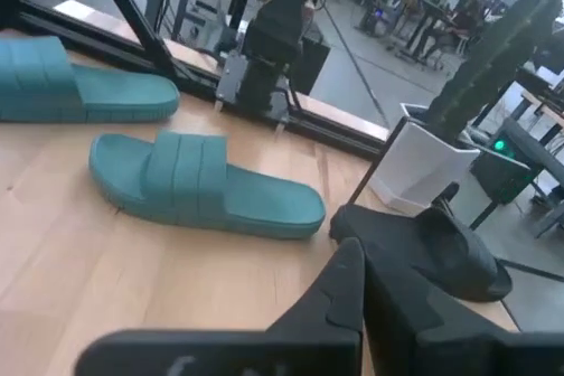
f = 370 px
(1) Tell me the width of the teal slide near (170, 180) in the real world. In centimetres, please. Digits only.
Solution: 10.2
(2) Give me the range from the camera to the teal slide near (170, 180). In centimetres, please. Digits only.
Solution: 35.1
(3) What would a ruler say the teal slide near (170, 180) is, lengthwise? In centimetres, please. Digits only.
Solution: 25.0
